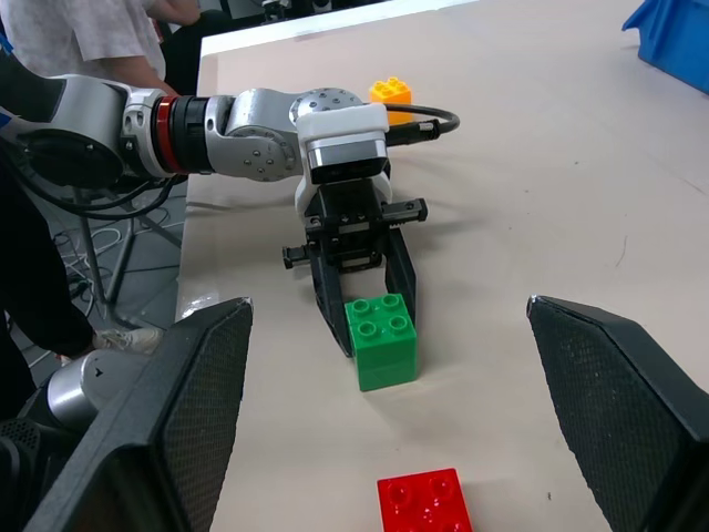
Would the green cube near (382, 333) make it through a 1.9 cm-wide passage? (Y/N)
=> N.
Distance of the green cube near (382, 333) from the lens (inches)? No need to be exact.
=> 9 in, roughly.
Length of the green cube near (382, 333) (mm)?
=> Roughly 46 mm at its longest.
